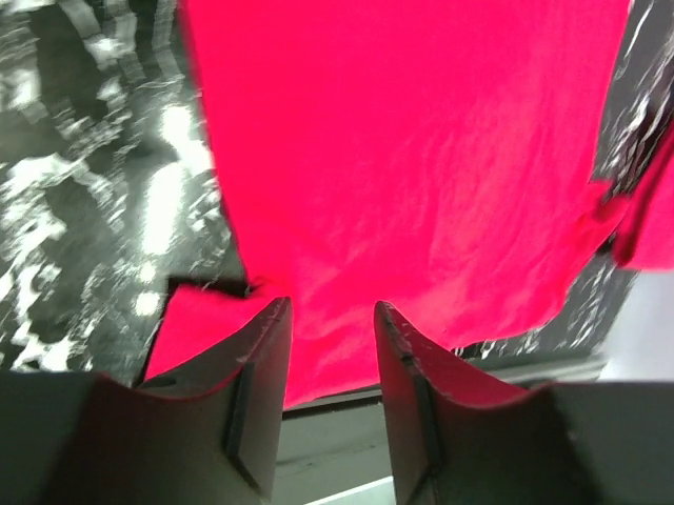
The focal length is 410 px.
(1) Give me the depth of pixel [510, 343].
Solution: Approximately 560 millimetres.
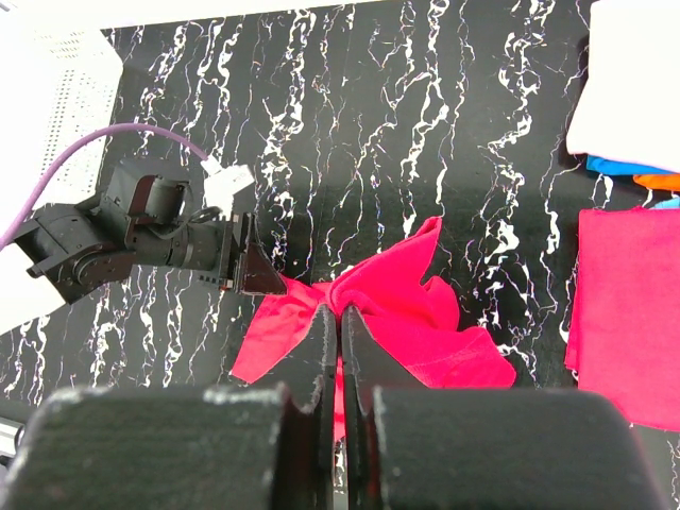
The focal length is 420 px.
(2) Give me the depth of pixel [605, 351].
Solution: Approximately 435 millimetres.
